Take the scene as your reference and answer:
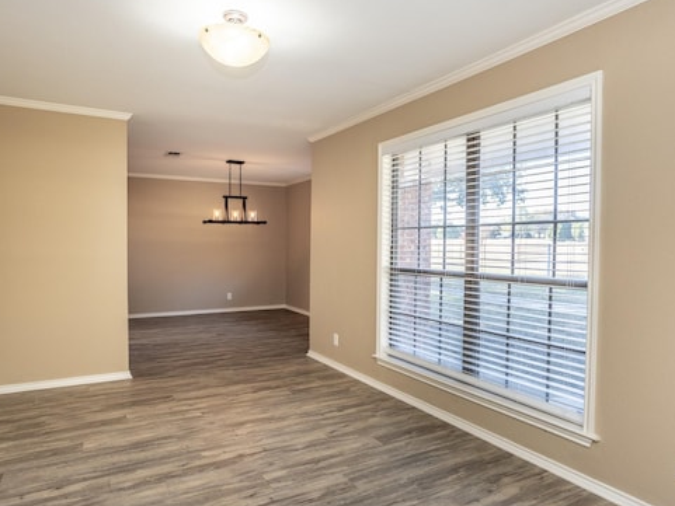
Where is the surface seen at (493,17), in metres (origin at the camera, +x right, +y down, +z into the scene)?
(0.84, -1.27, 2.46)

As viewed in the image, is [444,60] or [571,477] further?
[444,60]

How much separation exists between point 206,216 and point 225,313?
1.88m

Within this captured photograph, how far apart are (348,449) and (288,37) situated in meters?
2.61

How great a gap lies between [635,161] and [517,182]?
709 mm

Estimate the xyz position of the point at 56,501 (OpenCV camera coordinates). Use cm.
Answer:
(-146, 129, 234)

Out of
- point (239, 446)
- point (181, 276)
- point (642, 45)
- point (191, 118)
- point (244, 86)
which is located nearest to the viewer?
point (642, 45)

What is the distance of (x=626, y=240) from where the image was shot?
228cm

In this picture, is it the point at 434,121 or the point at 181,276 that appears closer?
the point at 434,121

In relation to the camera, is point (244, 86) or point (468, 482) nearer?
point (468, 482)

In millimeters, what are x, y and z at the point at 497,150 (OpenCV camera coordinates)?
(1066, -683, 3024)

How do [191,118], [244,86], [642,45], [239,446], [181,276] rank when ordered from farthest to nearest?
[181,276], [191,118], [244,86], [239,446], [642,45]

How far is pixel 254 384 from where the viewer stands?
430 centimetres

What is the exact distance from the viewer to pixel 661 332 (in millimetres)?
2156

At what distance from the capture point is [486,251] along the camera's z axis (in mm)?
3115

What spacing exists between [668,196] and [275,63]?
7.91 ft

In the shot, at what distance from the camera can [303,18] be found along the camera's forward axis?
2.46m

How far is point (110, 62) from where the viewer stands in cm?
307

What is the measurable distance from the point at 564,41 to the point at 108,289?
166 inches

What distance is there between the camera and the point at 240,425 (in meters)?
3.34

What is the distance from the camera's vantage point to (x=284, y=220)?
936cm

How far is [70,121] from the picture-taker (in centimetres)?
414

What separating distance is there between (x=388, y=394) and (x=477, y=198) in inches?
75.8
